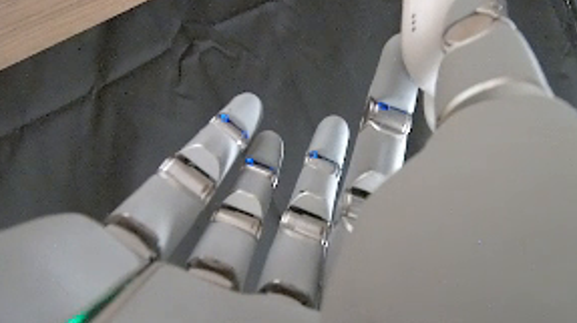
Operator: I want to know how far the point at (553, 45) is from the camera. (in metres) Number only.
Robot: 0.858
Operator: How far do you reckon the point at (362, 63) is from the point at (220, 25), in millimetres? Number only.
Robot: 207
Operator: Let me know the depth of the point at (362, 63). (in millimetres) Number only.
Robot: 641
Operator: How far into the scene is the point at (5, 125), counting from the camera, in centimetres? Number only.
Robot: 44.8
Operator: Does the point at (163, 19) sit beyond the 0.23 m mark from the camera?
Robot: Yes
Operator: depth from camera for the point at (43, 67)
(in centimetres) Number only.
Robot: 46.8
